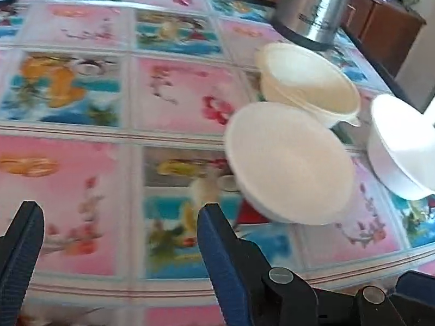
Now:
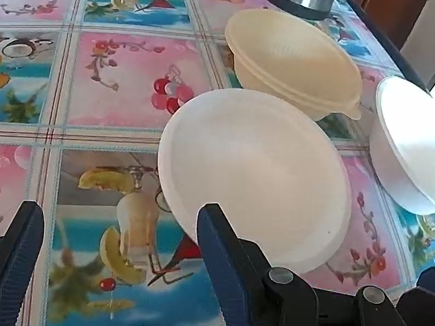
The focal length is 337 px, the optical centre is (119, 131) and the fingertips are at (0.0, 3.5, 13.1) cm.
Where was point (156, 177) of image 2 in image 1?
[216, 167]
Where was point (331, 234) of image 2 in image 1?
[342, 211]
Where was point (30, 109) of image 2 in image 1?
[109, 115]
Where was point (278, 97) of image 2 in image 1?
[301, 110]
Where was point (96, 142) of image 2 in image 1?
[167, 142]
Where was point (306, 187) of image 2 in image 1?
[324, 174]
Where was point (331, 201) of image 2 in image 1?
[342, 188]
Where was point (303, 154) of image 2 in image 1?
[322, 153]
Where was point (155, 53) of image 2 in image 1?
[200, 76]
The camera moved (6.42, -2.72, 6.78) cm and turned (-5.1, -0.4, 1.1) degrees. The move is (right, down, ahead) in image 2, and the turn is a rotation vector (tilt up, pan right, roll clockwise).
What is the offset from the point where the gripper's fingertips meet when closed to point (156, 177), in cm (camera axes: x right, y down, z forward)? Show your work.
In image 1: (216, 167)
Lens distortion: small
Corrected for the turn = (216, 167) rotated by (5.1, 0.4, -1.1) degrees = (218, 135)
Shift in x = 218 − 156 = 62 px
Pixels from centre = 218 − 119 = 99 px
Depth = (focal length × move right − pixels from centre × move ahead) ÷ shift = (337 × 6.42 − 99 × 6.78) ÷ 62 = (2163.54 − 671.22) ÷ 62 = 1492.32 ÷ 62 = 24.1 cm
Right of the camera = (x − centre x) × depth ÷ focal length = (156 − 119) × 24.1 ÷ 337 = 2.6 cm
Down from the camera = (y − centre y) × depth ÷ focal length = (177 − 131) × 24.1 ÷ 337 = 3.3 cm
Offset = (right, down, depth) − fingertips = (2.6, 3.3, 24.1) − (0.0, 3.5, 13.1) = (2.6, -0.2, 11.0) cm
Is that point where the fingertips would close? no
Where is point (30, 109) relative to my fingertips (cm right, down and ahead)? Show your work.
In image 1: (109, 115)
Lens distortion: small
Corrected for the turn = (109, 115) rotated by (5.1, 0.4, -1.1) degrees = (111, 85)
Shift in x = 111 − 30 = 81 px
Pixels from centre = 111 − 119 = -8 px
Depth = (focal length × move right − pixels from centre × move ahead) ÷ shift = (337 × 6.42 − (-8) × 6.78) ÷ 81 = (2163.54 − (-54.24)) ÷ 81 = 2217.78 ÷ 81 = 27.4 cm
Right of the camera ≈ -7.4 cm
Down from the camera ≈ -1.8 cm
Offset = (right, down, depth) − fingertips = (-7.4, -1.8, 27.4) − (0.0, 3.5, 13.1) = (-7.4, -5.3, 14.3) cm
Is that point where the fingertips would close? no
